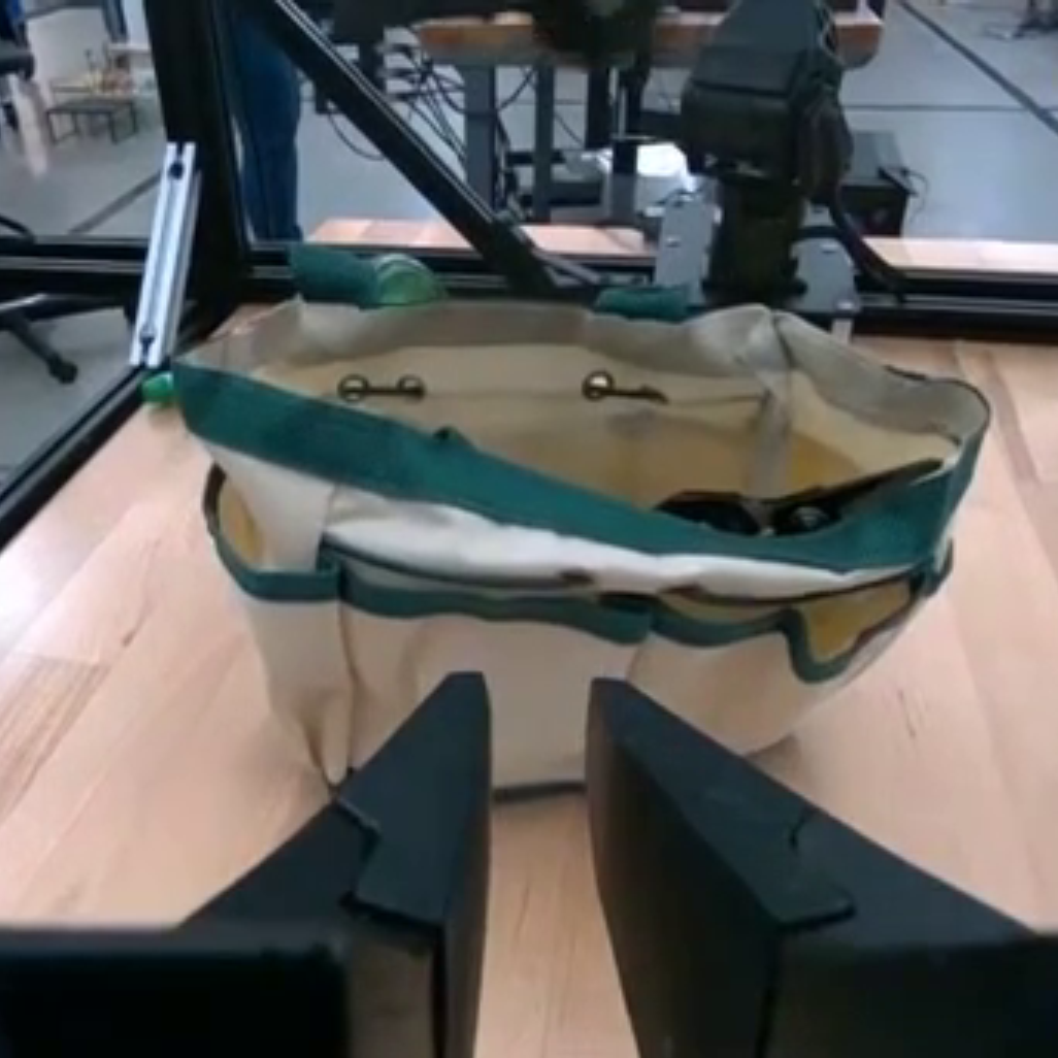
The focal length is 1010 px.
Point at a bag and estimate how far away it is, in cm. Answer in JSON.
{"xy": [453, 443], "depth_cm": 25.9}
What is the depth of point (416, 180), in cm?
63.1
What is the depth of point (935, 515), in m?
0.249
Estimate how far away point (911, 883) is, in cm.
6.4
